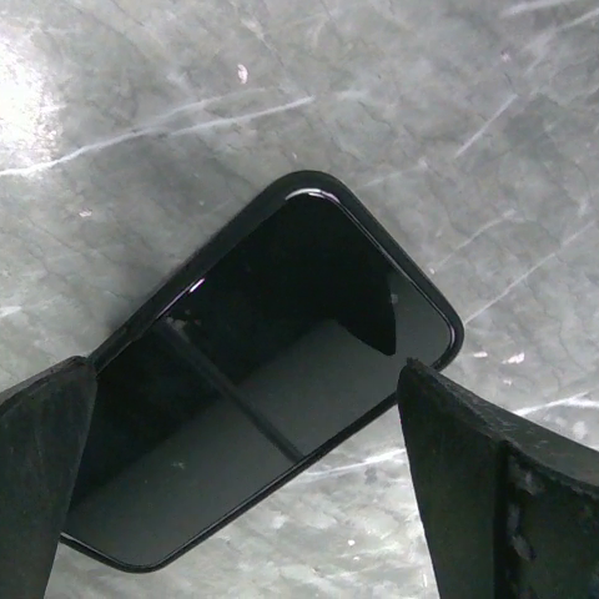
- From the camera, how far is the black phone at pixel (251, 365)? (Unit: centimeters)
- 16 centimeters
